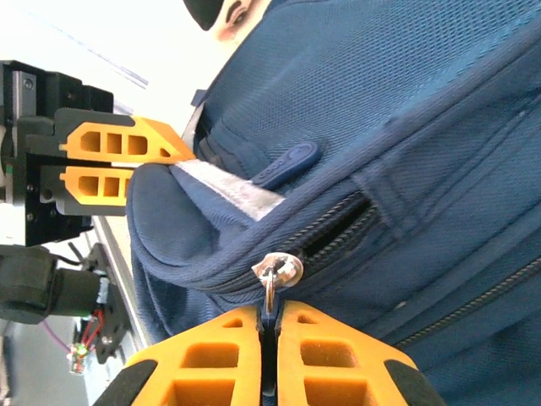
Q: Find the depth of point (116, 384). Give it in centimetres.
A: roughly 5.6 cm
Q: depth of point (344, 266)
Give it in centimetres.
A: roughly 9.8 cm
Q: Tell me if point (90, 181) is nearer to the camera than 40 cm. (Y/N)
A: Y
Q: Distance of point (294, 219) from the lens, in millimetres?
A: roughly 88 mm
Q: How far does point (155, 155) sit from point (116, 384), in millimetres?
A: roughly 125 mm
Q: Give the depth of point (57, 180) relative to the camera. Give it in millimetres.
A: roughly 162 mm
